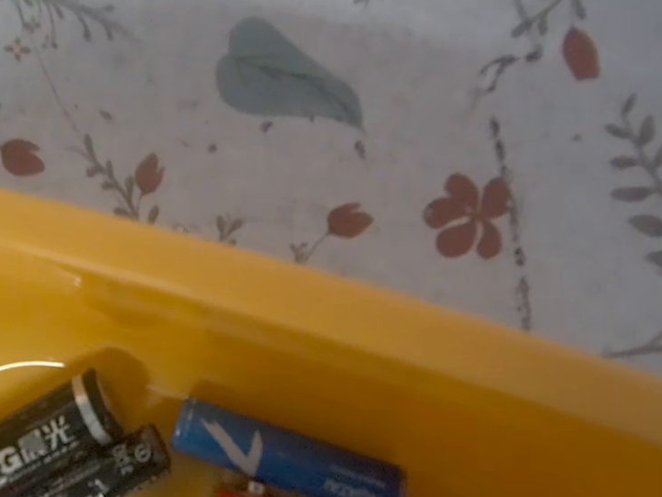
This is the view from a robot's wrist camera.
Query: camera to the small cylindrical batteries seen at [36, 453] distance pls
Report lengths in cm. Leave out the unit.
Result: 10.0
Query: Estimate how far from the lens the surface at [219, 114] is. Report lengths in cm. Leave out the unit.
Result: 13.2
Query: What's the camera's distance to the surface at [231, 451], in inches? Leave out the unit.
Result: 4.3
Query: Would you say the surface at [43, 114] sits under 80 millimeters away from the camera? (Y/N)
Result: N.
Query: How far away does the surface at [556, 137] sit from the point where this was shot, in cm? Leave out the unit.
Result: 14.4
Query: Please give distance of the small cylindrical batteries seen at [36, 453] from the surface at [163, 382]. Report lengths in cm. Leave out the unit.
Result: 2.8
